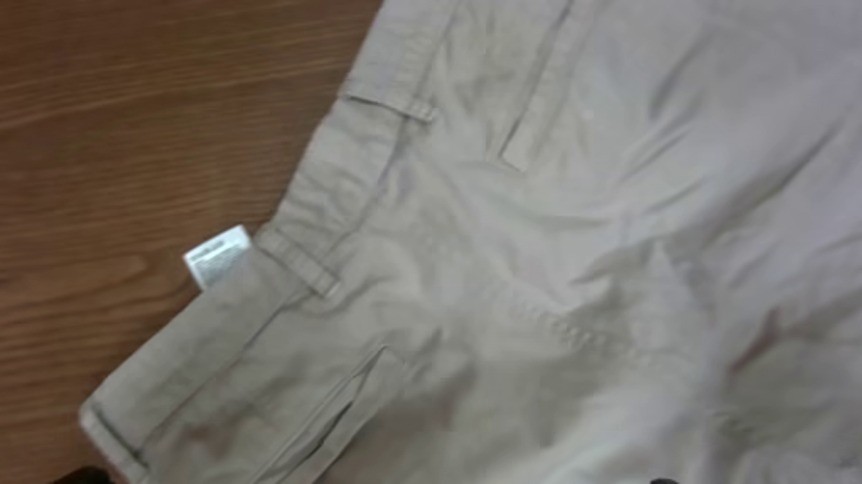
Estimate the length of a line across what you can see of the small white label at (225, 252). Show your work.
True size ≈ 3.6 cm
Opposite edges: (193, 272), (248, 239)
Size in pixels = sqrt((248 - 193)^2 + (272 - 239)^2) = 64 px
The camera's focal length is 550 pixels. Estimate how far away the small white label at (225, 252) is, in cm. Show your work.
Depth = focal length * true size / size in pixels = 550 * 3.6 / 64 = 30.9 cm
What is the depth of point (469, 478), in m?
0.32
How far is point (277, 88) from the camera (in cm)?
31.8
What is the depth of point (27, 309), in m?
0.31
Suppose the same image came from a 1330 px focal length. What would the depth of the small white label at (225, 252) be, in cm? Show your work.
Depth = focal length * true size / size in pixels = 1330 * 3.6 / 64 = 74.8 cm
